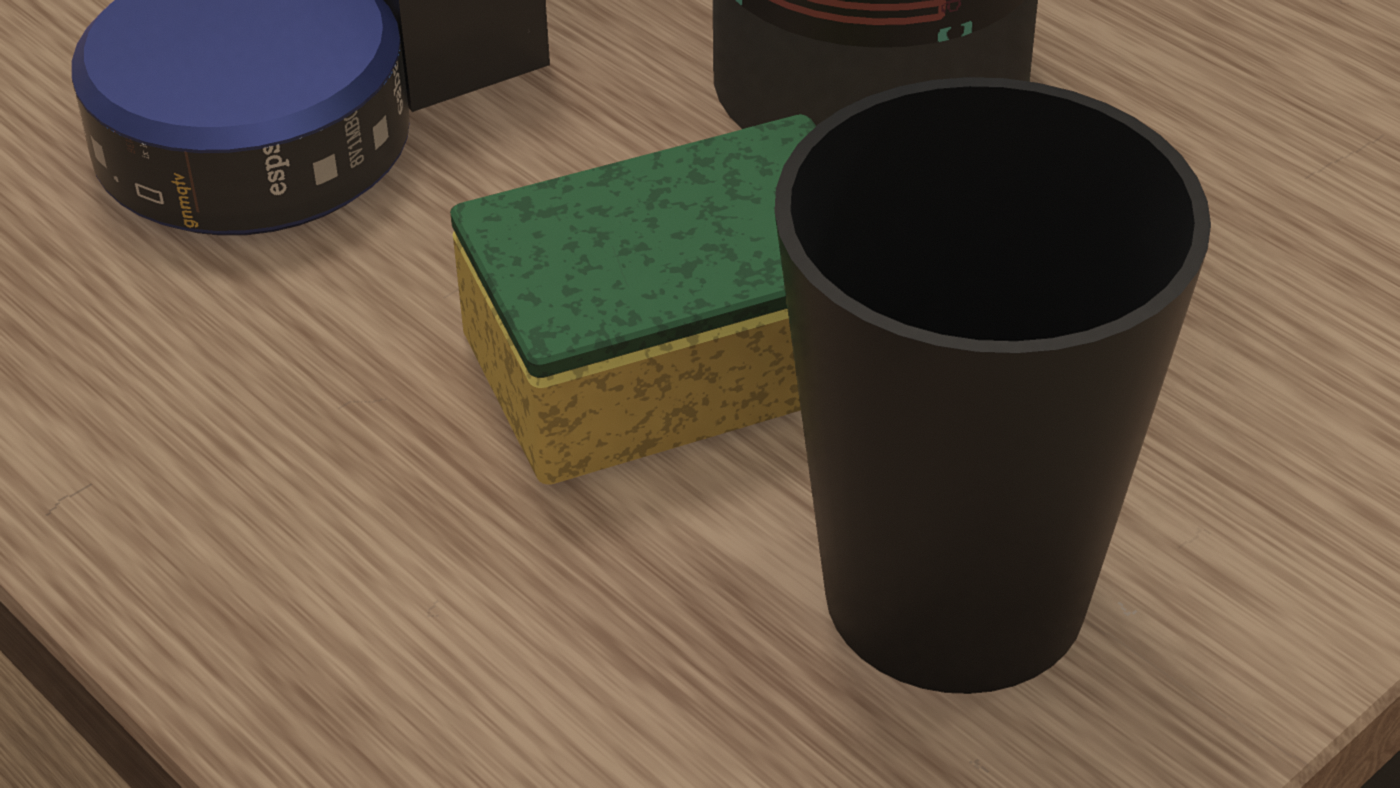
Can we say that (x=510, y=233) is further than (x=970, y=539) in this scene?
Yes

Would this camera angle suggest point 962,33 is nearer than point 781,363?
No

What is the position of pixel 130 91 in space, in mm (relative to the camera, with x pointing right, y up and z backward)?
(-144, 76, -600)

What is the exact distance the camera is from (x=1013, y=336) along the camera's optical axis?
507mm

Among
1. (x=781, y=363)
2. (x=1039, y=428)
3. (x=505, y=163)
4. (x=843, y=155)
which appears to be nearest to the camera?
(x=1039, y=428)

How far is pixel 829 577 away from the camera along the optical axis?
502 mm

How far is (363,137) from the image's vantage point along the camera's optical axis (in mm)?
608

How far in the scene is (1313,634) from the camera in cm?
51.1

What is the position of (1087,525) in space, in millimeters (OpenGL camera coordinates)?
(76, -26, -467)

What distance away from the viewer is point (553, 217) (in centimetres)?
55.3

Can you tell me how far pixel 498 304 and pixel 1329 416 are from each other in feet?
0.65

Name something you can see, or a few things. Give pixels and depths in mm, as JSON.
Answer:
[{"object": "can", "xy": [241, 108], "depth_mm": 594}]

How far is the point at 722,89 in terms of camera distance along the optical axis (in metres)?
0.65

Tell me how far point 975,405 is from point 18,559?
0.23 meters

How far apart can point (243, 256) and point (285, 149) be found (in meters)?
0.03

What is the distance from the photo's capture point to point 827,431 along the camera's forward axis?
0.46m

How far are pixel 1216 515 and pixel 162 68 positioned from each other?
0.938ft

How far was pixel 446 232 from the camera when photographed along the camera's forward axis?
61.3 centimetres
